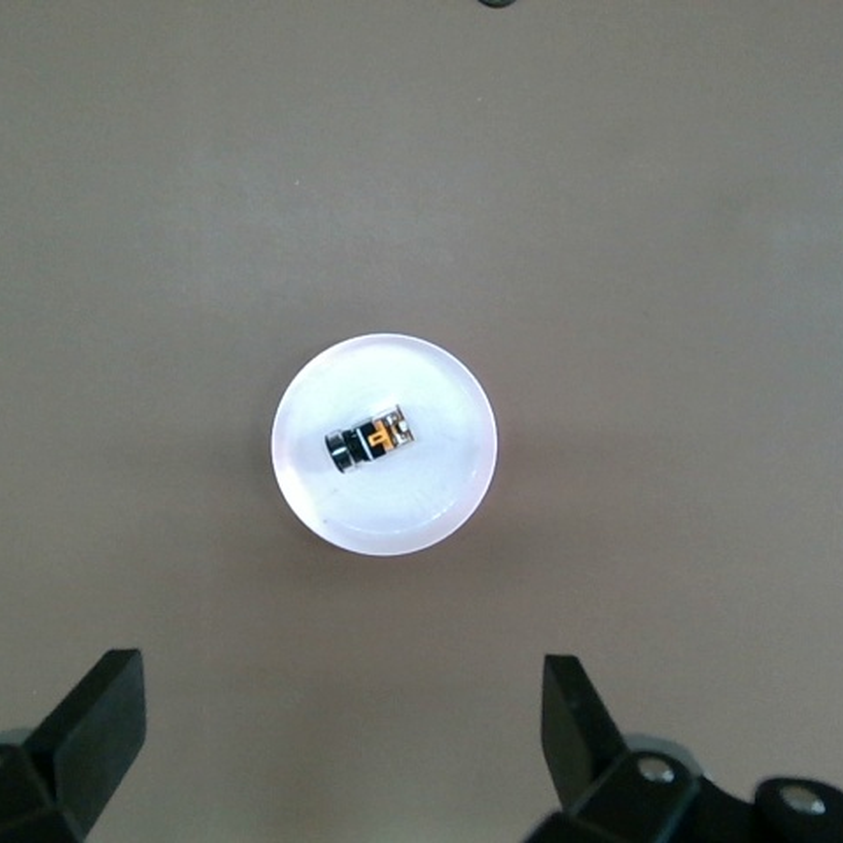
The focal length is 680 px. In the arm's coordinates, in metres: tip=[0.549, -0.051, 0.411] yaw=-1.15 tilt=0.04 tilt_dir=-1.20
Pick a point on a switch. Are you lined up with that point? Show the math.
Switch: at (374, 441)
Spot straight below the gripper: (355, 443)
Offset right in the picture: about 0.016 m
Offset up in the picture: about 0.002 m
Picture right, in the arm's axes = (cos(yaw), sin(yaw)) = (cos(-1.15), sin(-1.15)) = (0.408, -0.913)
Picture up, in the arm's axes = (-sin(yaw), cos(yaw)) = (0.913, 0.408)
Move = offset right * picture right + offset up * picture up = 0.016 * (0.408, -0.913) + 0.002 * (0.913, 0.408) = (0.008, -0.014) m
Target = tip + move = (0.549, -0.051) + (0.008, -0.014) = (0.557, -0.065) m
Length of the move = sqrt(0.008^2 + (-0.014)^2) = 0.016 m
Lined up (within 0.02 m)? 0.016 < 0.02, so yes
